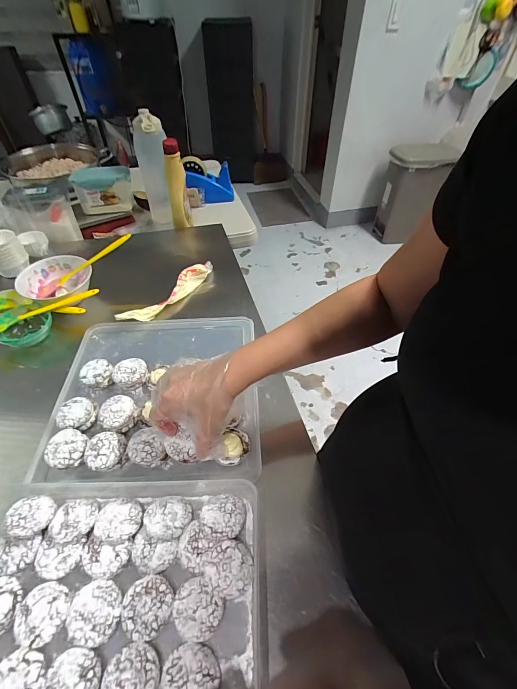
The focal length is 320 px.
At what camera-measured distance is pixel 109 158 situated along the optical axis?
45.00 inches

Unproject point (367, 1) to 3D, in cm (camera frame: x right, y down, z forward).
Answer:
(41.9, -132.2, 124.8)

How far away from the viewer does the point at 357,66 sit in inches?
57.44

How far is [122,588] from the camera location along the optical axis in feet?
1.104

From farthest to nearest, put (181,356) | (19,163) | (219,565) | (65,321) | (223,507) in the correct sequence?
1. (19,163)
2. (65,321)
3. (181,356)
4. (223,507)
5. (219,565)

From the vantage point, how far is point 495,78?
169.1cm

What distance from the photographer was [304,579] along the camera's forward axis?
13.45 inches

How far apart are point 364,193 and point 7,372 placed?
221.1cm

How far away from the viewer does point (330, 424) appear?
4.333 ft

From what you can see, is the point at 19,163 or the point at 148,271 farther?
the point at 19,163

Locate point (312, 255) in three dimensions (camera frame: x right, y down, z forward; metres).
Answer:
(0.354, -0.577, 2.115)

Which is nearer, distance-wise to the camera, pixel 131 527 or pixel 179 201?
pixel 131 527

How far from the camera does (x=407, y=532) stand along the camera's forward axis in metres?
0.344

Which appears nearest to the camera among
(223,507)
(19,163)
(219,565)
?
(219,565)

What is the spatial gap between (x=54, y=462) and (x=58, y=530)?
0.084 metres

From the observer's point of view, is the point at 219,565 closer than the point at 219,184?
Yes

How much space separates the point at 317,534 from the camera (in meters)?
0.369

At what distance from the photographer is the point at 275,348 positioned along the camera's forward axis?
0.359 metres

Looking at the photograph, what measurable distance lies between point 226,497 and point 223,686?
0.154 meters

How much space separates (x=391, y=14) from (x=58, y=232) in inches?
65.17

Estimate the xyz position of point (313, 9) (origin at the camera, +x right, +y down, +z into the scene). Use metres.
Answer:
(0.265, -1.621, 1.570)

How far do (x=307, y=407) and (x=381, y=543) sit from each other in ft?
3.393

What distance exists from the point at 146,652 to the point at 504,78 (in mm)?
2615
